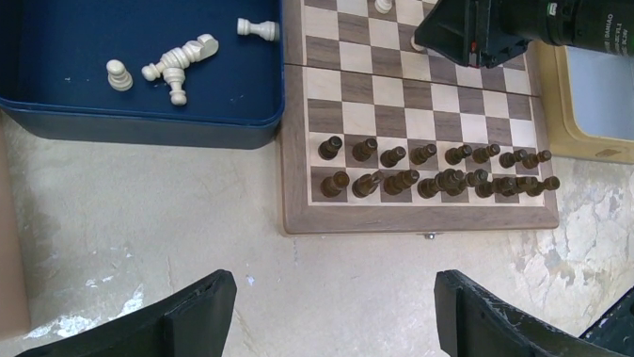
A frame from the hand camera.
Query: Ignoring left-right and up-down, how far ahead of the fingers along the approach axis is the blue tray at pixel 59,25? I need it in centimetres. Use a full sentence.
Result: Ignoring sideways offset, the blue tray at pixel 59,25 is ahead of the fingertips along the tool axis by 22.8 centimetres.
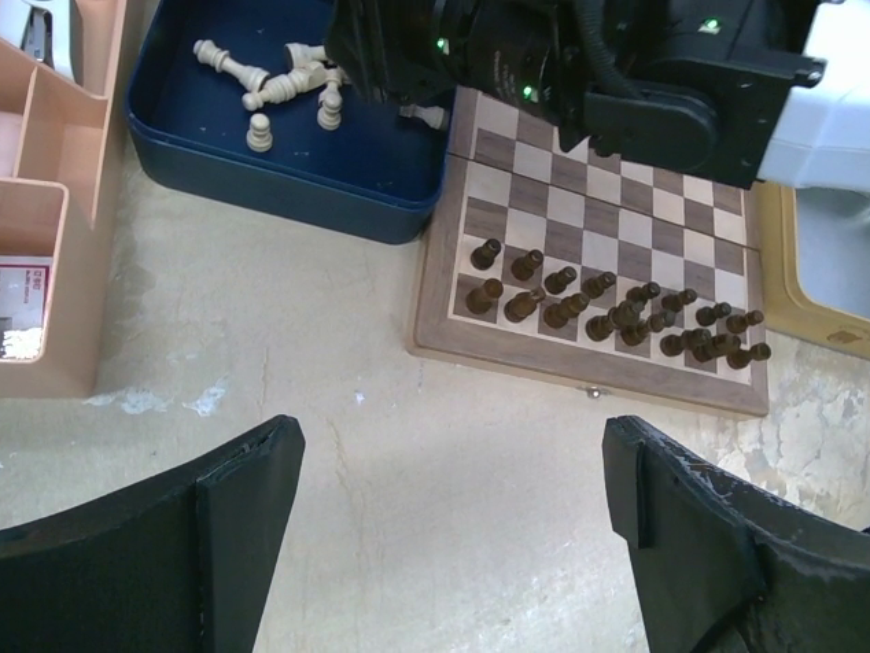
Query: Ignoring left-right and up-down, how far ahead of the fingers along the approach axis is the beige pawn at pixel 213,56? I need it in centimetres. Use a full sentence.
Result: Ignoring sideways offset, the beige pawn at pixel 213,56 is ahead of the fingertips along the tool axis by 31.4 centimetres.
